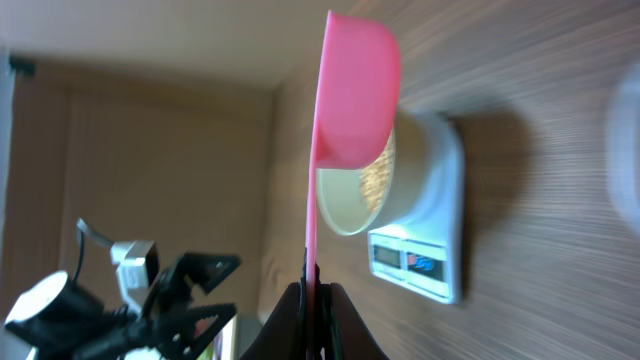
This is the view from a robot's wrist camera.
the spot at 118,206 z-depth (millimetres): 961
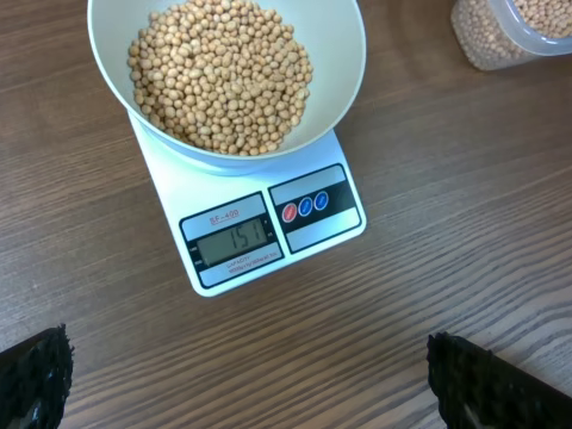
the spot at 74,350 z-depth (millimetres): 266
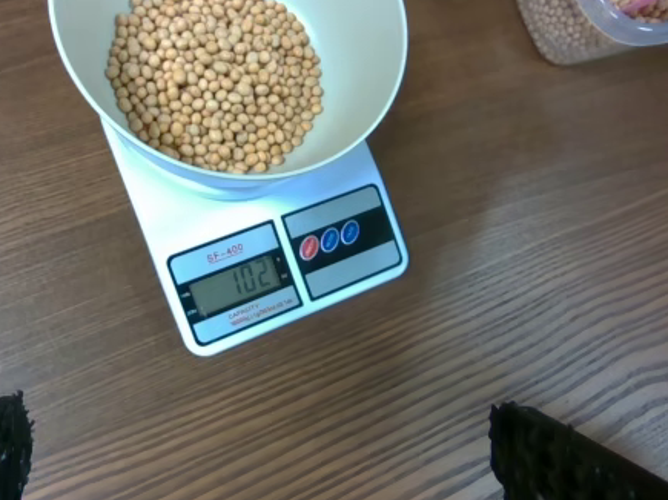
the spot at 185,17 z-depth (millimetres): 270
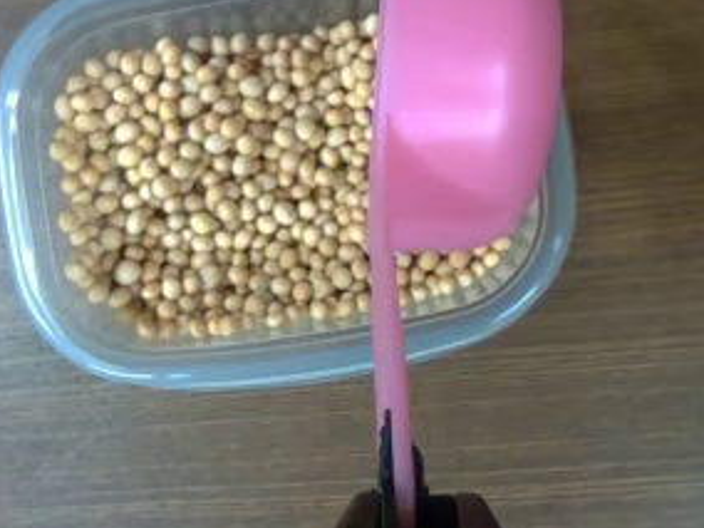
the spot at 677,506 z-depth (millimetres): 285
